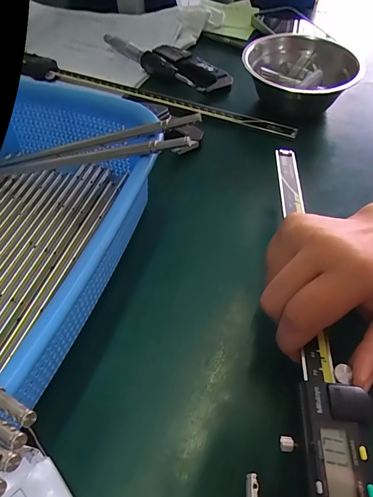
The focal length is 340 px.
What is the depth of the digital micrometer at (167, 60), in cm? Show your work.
Edge pixels: (104, 41), (232, 84)
Real size ≈ 16.9 cm
Size in pixels = √((232 - 104)² + (84 - 41)²) = 135 px
Depth = focal length · real size / size in pixels = 340 · 16.9 / 135 = 42.6 cm
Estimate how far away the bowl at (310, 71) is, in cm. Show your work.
Edge pixels: (244, 67), (363, 67)
Real size ≈ 13.4 cm
Size in pixels = 363 - 244 = 119 px
Depth = focal length · real size / size in pixels = 340 · 13.4 / 119 = 38.3 cm
